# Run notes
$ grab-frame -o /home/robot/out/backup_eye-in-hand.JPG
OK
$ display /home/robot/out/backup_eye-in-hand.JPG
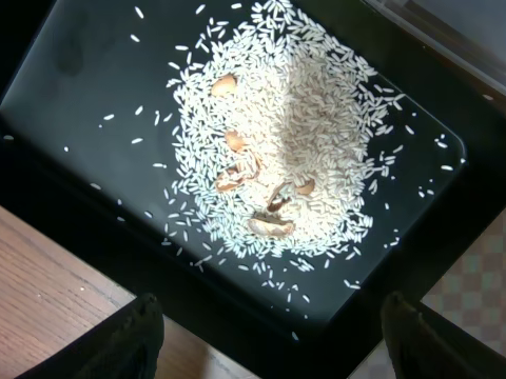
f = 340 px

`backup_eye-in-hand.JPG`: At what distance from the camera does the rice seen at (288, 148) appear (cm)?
about 20.0 cm
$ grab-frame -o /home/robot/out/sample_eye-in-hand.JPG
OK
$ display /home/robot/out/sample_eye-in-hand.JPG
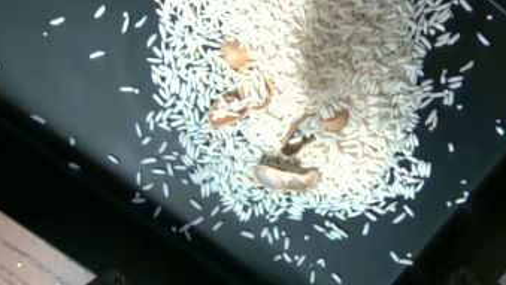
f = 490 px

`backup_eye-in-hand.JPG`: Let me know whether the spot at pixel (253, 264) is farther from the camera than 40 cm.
nope
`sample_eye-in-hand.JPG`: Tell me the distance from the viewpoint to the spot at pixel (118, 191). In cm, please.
about 22.5 cm
